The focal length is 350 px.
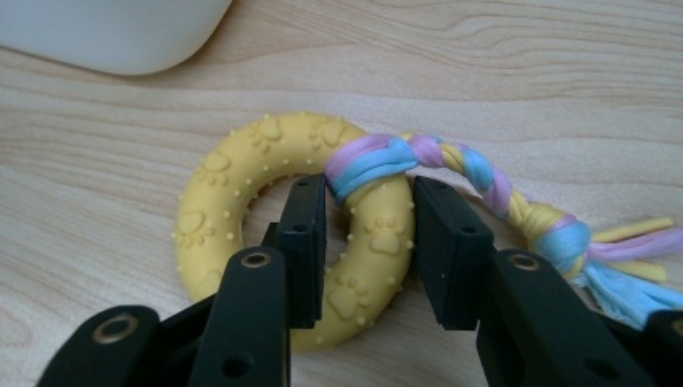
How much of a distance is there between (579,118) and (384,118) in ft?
0.225

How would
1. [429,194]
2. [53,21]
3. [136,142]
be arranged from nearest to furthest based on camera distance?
1. [429,194]
2. [53,21]
3. [136,142]

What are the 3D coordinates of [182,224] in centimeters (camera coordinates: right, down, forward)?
(-4.0, 0.8, 8.8)

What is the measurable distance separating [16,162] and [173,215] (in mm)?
66

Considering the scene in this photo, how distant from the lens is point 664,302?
0.328 ft

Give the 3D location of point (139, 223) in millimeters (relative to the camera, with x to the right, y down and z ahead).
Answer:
(-69, 10, 119)

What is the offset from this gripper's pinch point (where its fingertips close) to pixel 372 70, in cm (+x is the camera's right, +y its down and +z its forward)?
(0.3, -5.3, 2.0)

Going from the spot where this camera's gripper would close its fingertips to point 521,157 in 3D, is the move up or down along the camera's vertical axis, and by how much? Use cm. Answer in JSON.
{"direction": "up", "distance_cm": 1.9}

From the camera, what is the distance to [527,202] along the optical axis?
99mm

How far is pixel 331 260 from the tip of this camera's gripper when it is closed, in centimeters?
1.9

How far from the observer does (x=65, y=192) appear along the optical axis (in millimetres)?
124

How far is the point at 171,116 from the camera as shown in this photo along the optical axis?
13.1cm

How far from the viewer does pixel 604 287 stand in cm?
9.8

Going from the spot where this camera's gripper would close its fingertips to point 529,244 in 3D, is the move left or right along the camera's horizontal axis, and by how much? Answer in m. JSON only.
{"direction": "right", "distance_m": 0.045}

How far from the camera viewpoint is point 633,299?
99mm

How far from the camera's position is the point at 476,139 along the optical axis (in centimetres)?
12.2

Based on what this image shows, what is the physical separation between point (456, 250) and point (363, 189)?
2.8 centimetres

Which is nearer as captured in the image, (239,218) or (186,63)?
(239,218)

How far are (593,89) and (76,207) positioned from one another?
0.189 meters

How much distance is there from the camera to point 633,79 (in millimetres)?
126

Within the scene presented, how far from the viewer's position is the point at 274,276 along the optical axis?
0.210 feet

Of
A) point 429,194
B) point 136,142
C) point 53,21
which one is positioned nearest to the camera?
point 429,194

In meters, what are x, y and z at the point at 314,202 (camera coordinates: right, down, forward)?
(-0.006, 0.002, 0.080)

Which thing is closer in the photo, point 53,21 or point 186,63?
point 53,21

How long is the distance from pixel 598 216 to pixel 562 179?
1.6 cm

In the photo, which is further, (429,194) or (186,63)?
(186,63)
